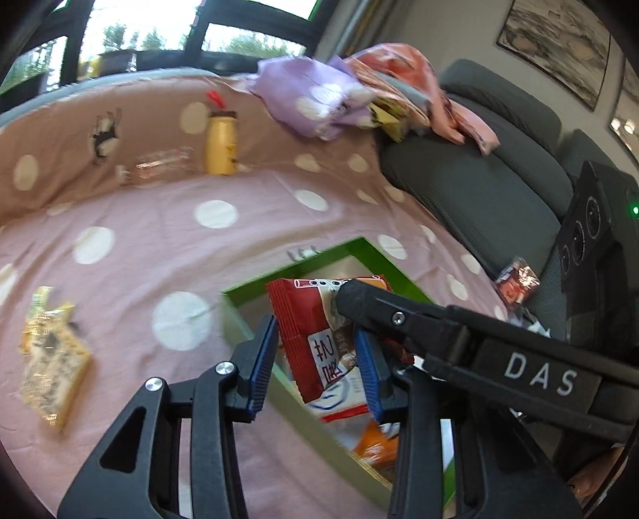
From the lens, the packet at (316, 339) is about 0.116 m away.
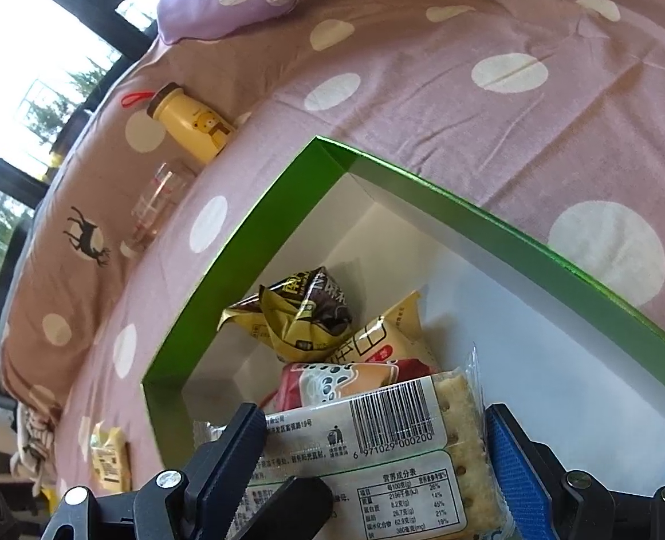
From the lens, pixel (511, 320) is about 0.156 m away.
